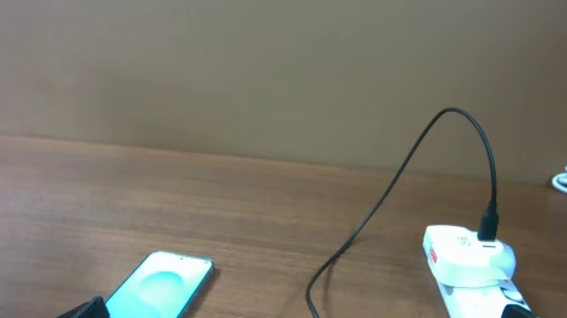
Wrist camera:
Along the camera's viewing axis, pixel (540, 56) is 532 millimeters out.
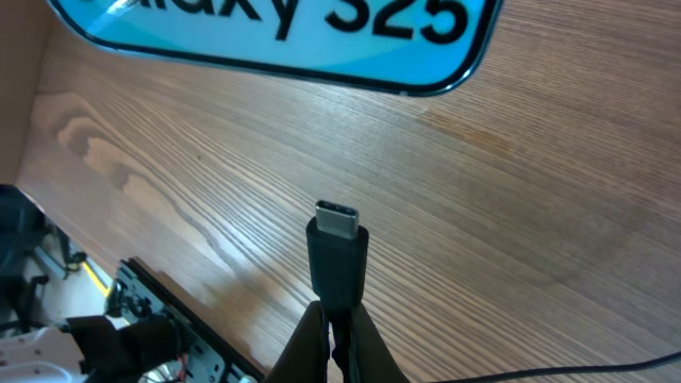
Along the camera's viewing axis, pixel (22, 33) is 655 millimeters out.
